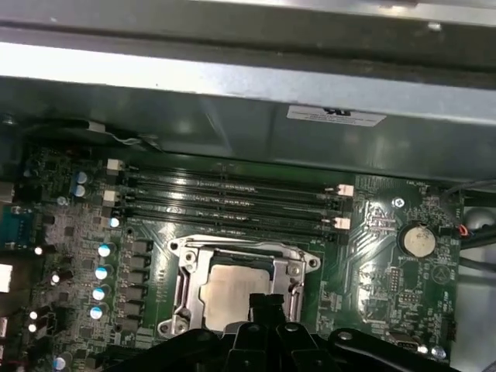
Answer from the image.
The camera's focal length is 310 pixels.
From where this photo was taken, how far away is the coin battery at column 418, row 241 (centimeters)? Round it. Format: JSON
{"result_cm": 20}

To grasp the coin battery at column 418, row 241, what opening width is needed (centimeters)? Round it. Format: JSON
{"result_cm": 2}

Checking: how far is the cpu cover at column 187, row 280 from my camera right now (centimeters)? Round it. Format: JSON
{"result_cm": 20}

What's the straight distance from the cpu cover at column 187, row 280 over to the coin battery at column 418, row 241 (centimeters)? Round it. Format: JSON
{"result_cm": 15}

